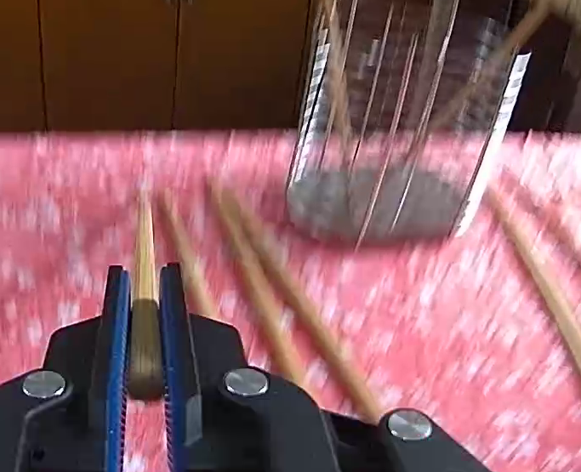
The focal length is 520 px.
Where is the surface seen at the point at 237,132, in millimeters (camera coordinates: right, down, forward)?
(-159, -318, 1586)

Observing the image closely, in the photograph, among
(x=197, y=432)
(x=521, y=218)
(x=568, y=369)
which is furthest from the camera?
(x=521, y=218)

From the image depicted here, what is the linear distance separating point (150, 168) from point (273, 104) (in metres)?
1.246

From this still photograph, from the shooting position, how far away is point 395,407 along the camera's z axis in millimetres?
248

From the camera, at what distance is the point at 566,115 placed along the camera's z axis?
4.511 feet

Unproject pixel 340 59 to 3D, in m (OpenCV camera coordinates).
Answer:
(0.030, -0.094, 0.276)

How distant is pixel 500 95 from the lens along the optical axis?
323mm

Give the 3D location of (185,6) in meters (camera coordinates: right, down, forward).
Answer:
(-0.260, -0.605, 1.273)

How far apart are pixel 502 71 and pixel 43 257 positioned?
0.307 metres

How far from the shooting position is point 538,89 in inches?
49.65

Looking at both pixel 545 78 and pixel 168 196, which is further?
pixel 545 78

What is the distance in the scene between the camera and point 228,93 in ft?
4.873

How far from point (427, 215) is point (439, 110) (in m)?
0.072

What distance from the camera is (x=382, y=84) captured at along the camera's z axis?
0.326 metres

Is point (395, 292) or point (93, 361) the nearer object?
point (93, 361)

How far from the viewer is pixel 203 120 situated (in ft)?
4.996

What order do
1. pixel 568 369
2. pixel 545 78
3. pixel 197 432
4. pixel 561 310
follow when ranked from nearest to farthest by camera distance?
pixel 197 432
pixel 568 369
pixel 561 310
pixel 545 78

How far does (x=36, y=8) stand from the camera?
44.68 inches

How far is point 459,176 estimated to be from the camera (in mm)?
435

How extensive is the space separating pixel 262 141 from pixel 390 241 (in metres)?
0.142

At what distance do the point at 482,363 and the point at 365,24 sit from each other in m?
0.215

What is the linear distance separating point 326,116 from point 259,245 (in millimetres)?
88

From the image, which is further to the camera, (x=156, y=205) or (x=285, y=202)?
(x=285, y=202)
